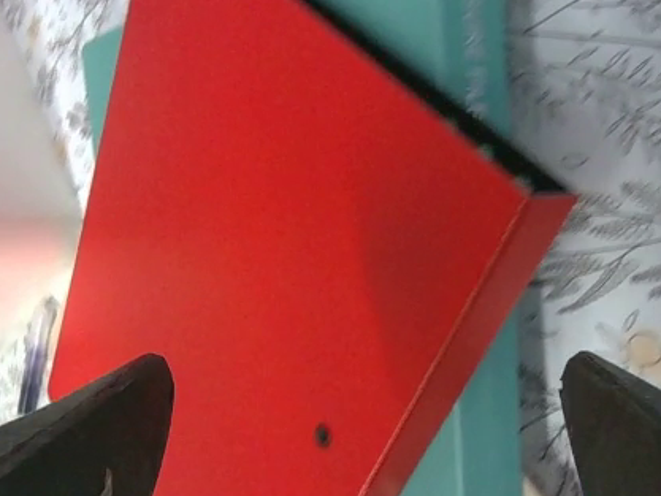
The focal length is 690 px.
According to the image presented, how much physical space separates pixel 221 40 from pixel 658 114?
0.152 m

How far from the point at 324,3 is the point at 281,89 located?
0.106ft

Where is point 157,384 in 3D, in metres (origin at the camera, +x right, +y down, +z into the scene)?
(-0.035, 0.028, 0.141)

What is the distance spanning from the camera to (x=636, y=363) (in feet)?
0.660

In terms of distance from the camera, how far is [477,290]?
16.8 centimetres

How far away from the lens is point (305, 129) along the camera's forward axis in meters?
0.217

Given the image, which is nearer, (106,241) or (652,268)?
(652,268)

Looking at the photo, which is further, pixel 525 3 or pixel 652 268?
pixel 525 3

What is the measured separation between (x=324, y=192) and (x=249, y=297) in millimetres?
58

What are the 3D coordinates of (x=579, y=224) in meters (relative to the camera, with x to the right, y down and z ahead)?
(0.078, -0.007, 0.211)

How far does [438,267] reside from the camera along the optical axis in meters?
0.177

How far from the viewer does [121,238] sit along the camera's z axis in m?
0.340

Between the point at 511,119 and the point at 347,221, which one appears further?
the point at 511,119

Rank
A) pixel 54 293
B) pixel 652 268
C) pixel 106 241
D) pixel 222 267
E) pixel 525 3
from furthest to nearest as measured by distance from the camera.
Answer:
pixel 54 293
pixel 106 241
pixel 222 267
pixel 525 3
pixel 652 268

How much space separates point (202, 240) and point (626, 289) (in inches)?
6.26

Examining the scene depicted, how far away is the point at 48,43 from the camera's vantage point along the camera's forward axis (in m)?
0.413

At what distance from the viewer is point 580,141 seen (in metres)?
0.208

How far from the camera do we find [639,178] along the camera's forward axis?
0.197 m

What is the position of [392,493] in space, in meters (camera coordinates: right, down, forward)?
(0.020, 0.080, 0.219)

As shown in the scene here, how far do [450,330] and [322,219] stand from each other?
5.9 centimetres

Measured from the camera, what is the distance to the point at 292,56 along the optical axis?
22.0 cm

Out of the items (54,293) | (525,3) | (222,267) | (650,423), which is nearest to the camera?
(650,423)

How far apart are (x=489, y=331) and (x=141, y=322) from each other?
196 mm
